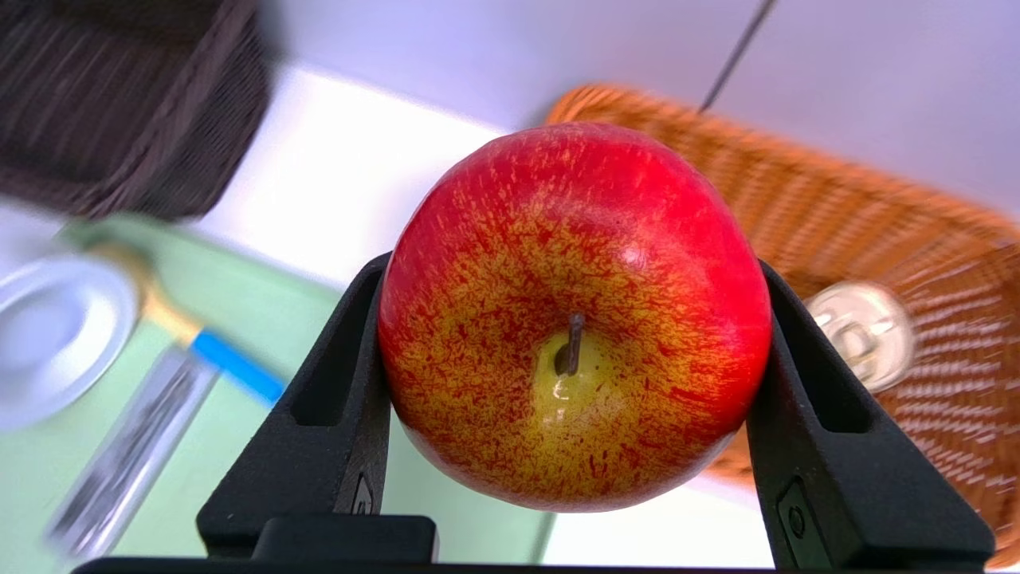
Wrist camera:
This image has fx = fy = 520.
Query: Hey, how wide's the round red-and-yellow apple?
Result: 2.6 inches.
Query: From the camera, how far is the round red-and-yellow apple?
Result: 3.1 inches.
